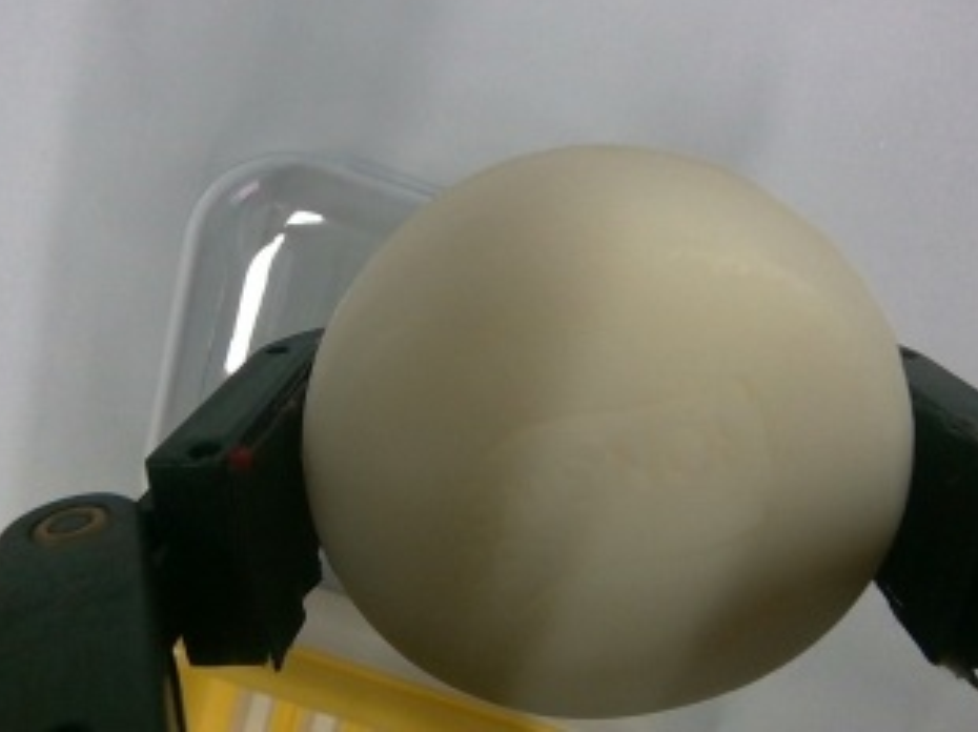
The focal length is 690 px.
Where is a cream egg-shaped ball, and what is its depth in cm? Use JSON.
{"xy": [607, 427], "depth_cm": 6.5}
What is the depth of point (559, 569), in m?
0.068
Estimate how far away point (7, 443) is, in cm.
16.9
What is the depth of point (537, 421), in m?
0.065
